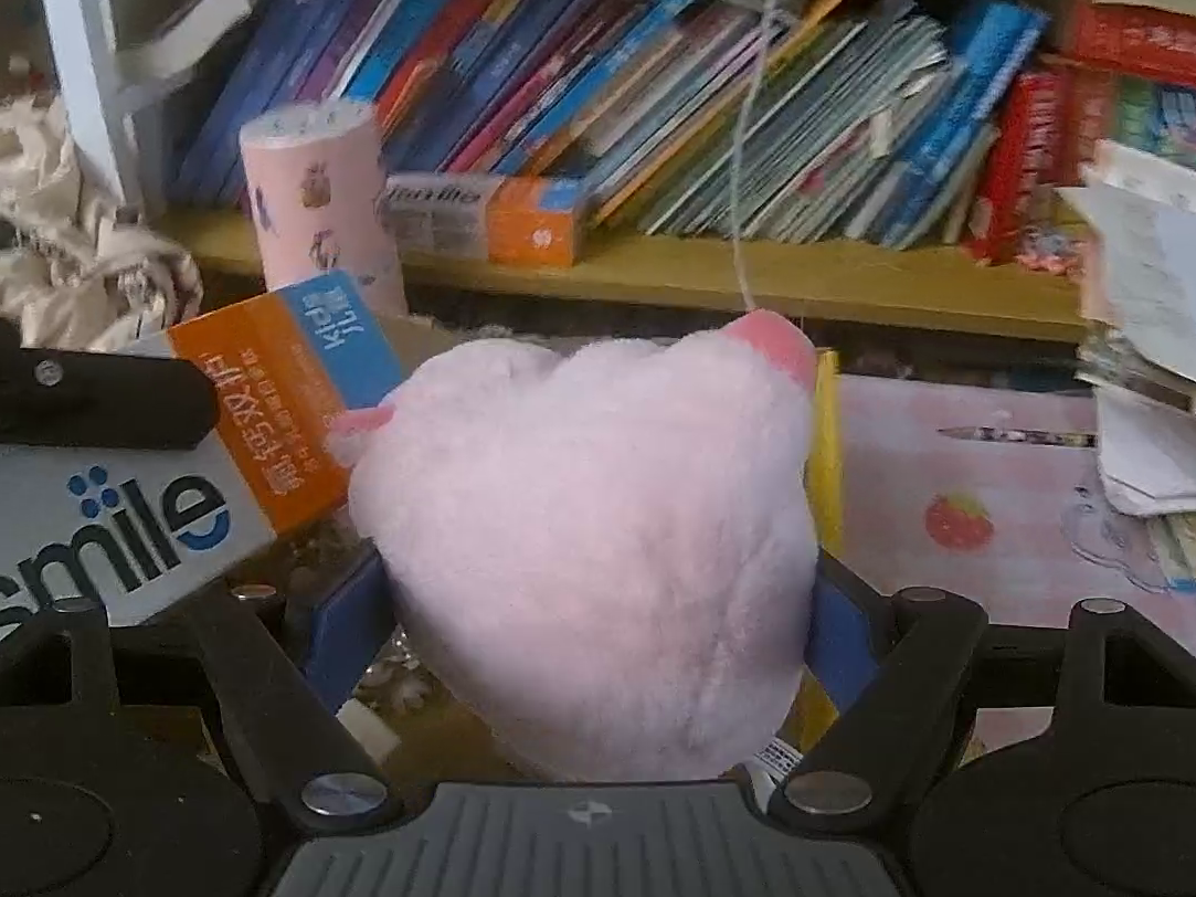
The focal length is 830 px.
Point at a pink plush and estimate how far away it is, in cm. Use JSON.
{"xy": [590, 531], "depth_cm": 10.8}
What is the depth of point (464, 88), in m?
0.543
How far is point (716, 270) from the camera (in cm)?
53.0
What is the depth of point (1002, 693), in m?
0.078
